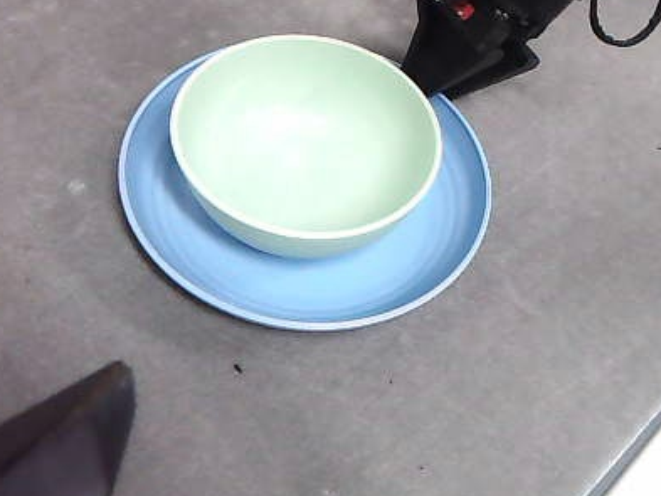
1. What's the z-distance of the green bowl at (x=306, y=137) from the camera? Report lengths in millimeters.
Looks like 450 millimeters.
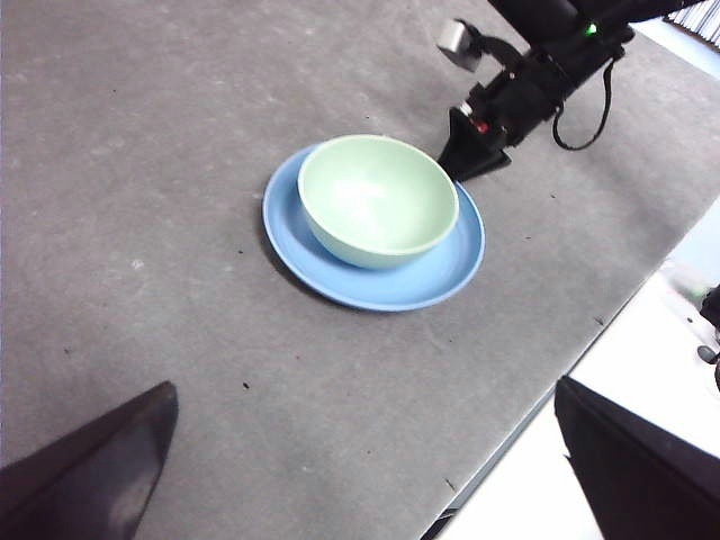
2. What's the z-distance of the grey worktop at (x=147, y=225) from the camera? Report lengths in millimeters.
Looks like 432 millimeters.
